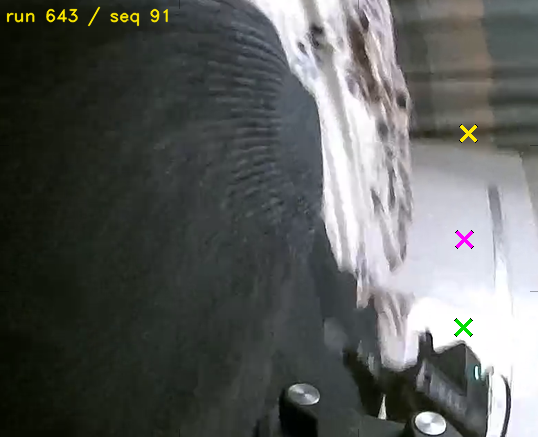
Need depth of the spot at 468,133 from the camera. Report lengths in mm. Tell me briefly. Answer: Around 1507 mm.
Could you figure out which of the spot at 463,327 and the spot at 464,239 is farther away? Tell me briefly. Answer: I'd go with the spot at 464,239.
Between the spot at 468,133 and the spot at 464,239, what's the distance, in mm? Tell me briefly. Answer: About 505 mm.
